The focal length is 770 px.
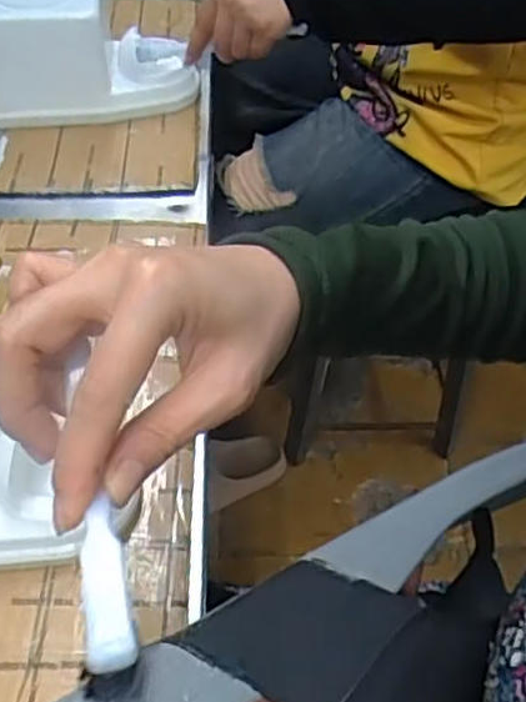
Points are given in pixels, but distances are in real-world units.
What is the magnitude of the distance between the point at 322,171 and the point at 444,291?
528 mm

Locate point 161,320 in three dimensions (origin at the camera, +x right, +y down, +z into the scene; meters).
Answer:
(-0.032, -0.010, 0.246)

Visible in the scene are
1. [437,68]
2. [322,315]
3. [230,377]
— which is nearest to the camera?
[230,377]

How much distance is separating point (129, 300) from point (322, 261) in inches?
3.49

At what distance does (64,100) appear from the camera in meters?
0.68

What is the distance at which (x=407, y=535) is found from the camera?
11.10 inches

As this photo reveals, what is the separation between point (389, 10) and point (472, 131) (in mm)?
230

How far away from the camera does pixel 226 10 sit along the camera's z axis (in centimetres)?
60.6

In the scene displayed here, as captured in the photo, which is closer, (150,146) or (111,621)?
(111,621)

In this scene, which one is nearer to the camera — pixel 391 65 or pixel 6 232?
pixel 6 232

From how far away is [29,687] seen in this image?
0.38 meters

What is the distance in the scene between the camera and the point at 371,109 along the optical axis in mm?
841

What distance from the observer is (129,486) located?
0.25m

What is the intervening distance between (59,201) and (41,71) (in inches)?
4.89

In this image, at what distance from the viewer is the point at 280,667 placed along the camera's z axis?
243 millimetres

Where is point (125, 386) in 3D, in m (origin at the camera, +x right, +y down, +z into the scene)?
(-0.042, 0.011, 0.240)

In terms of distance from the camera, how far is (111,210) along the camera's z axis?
0.62 meters

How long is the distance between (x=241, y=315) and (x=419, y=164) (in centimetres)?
62.7

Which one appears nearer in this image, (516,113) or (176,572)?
(176,572)

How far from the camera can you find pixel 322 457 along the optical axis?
1.38m

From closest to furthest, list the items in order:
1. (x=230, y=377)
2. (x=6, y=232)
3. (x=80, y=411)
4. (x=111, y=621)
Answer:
1. (x=111, y=621)
2. (x=80, y=411)
3. (x=230, y=377)
4. (x=6, y=232)

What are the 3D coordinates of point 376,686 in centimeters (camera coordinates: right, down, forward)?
(3.6, 10.6, 24.9)

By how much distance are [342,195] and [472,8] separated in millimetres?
283
